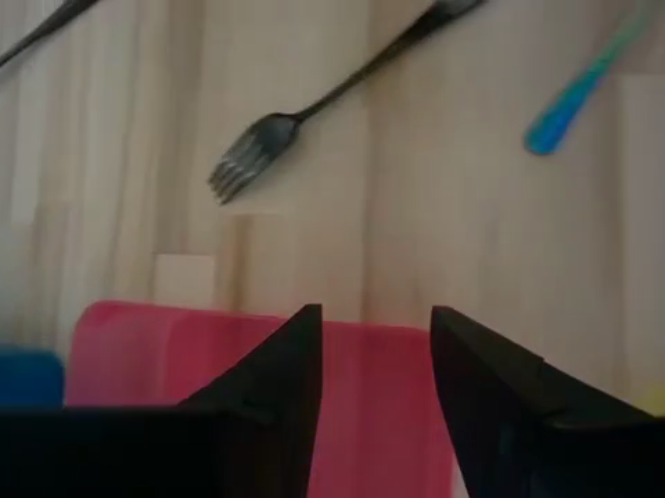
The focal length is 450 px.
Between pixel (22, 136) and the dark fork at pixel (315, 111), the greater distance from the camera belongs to pixel (22, 136).
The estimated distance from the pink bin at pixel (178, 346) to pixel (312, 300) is 91 mm.
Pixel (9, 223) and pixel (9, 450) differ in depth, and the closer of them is pixel (9, 450).
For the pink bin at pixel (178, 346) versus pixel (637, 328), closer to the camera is pixel (637, 328).
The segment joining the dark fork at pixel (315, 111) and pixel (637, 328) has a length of 219 mm.
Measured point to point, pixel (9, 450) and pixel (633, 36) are 312 mm apart.
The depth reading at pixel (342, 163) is 271 mm.
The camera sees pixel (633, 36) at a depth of 241 mm.
